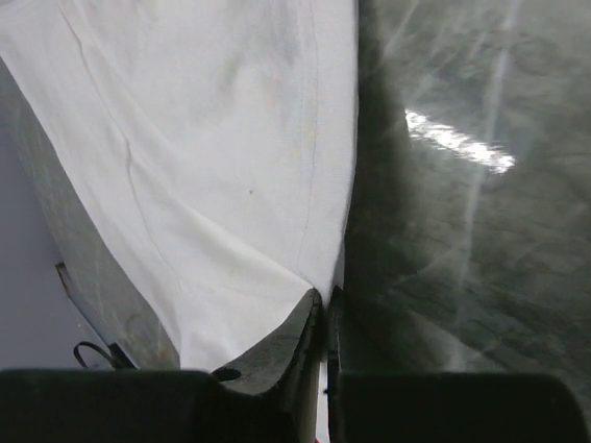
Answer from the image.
distance, fingertips to the white cloth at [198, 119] (centimetres): 9.3
